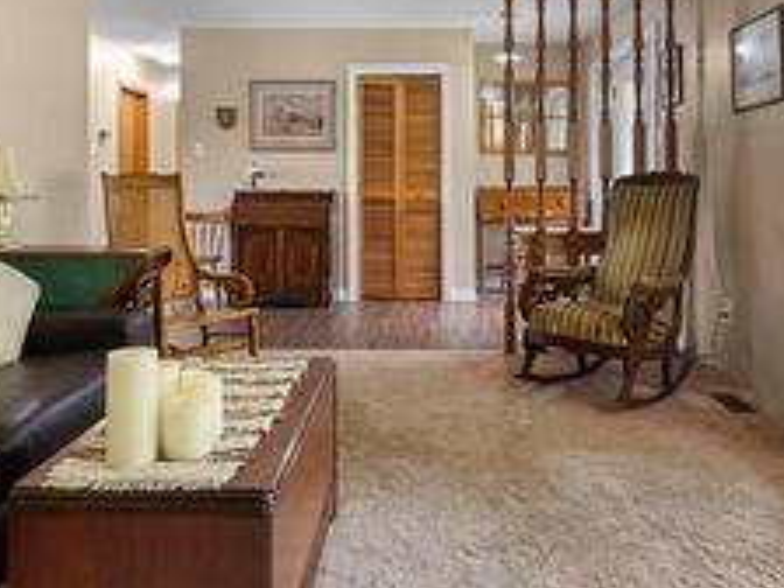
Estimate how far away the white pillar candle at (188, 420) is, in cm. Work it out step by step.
Edge pixels: (191, 366), (191, 462)
Physical span ≈ 18.1 cm
Span in pixels = 462 - 366 = 96 px
Focal length ≈ 790 px
Depth = focal length · physical span / span in pixels = 790 · 18.1 / 96 = 148.9 cm
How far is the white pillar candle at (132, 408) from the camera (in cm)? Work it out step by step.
Edge pixels: (134, 347), (130, 470)
Physical span ≈ 22.9 cm
Span in pixels = √((134 - 130)² + (470 - 347)²) = 123 px
Depth = focal length · physical span / span in pixels = 790 · 22.9 / 123 = 147.1 cm
